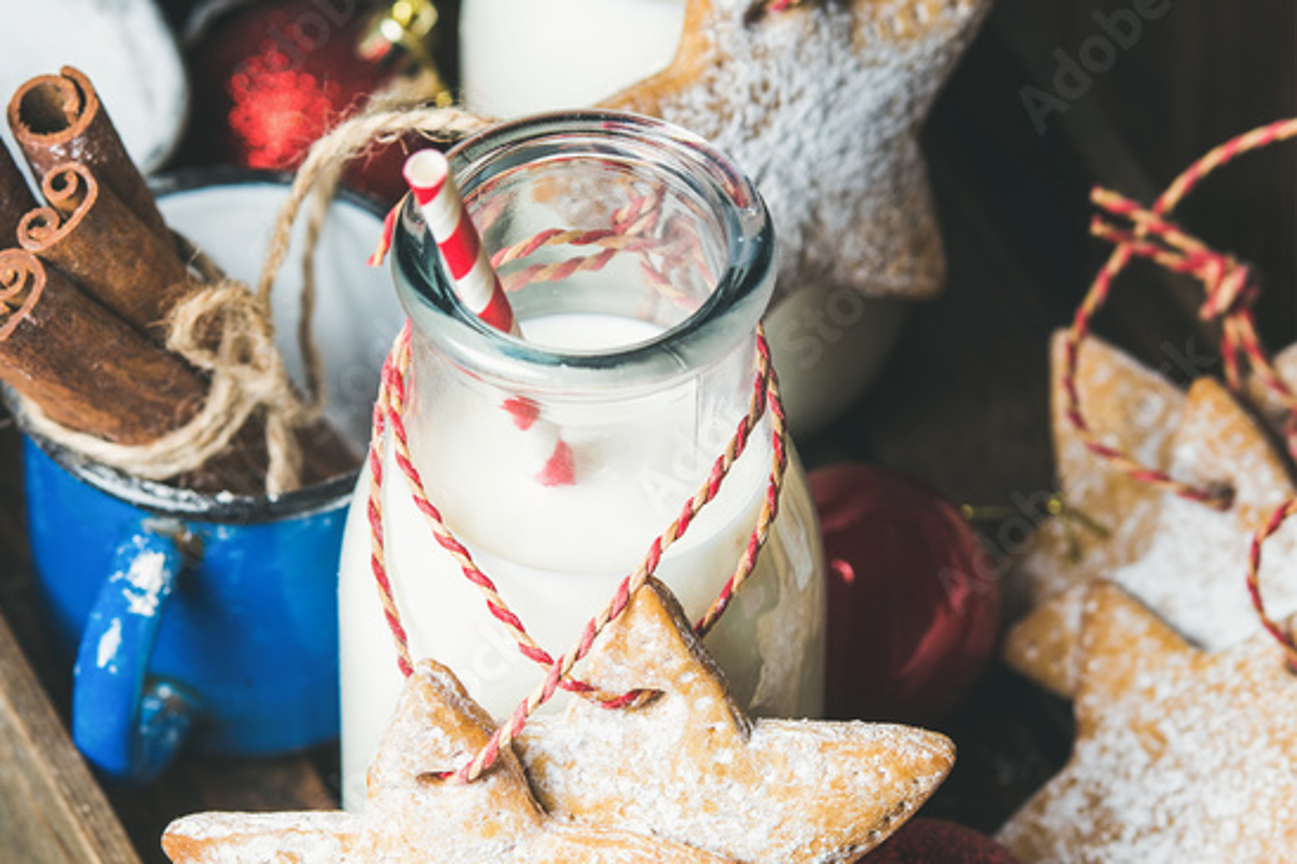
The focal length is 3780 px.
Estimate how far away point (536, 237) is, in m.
0.55
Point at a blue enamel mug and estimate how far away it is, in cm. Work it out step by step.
Location: (216, 559)
Edges: (140, 777), (339, 195)
Apparent size = √((339 - 140)² + (777 - 195)²) = 615 px
True size ≈ 9.8 cm
Depth = focal length · true size / apparent size = 3780 · 9.8 / 615 = 60.2 cm
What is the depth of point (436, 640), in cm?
55.4
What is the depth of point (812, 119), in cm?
60.6
